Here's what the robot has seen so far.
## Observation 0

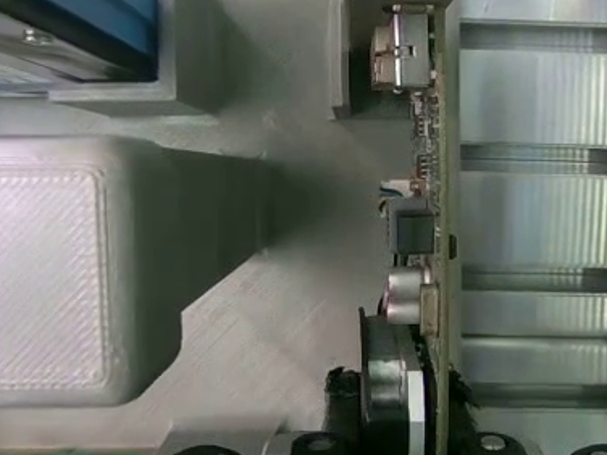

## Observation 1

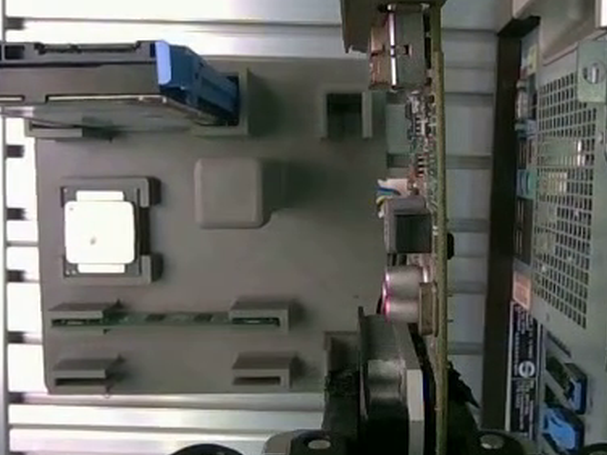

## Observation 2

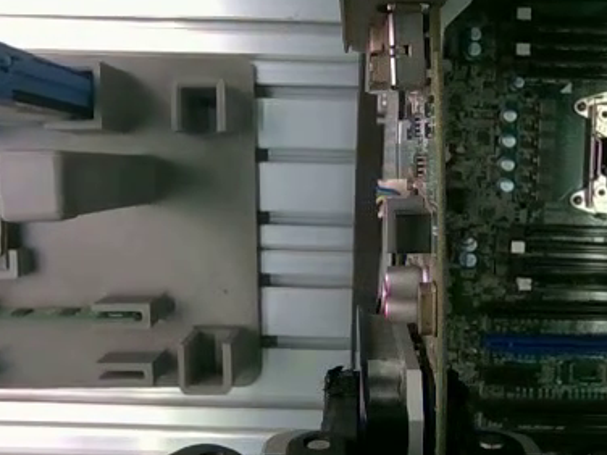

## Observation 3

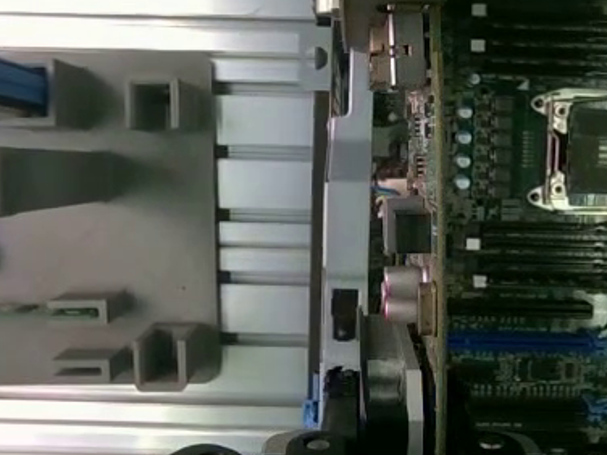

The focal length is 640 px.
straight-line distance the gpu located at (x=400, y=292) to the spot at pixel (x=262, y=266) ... 273 millimetres
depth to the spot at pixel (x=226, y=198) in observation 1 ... 260 millimetres
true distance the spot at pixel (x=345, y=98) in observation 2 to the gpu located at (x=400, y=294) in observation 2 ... 269 millimetres
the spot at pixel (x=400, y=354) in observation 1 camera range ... 129 millimetres
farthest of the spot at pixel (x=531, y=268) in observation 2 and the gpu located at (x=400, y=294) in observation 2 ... the spot at pixel (x=531, y=268) in observation 2
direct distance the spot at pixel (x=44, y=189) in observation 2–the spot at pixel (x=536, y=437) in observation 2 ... 309 millimetres
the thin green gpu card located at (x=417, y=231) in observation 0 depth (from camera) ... 126 millimetres
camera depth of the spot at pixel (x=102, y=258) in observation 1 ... 397 millimetres
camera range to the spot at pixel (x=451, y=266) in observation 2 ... 379 millimetres
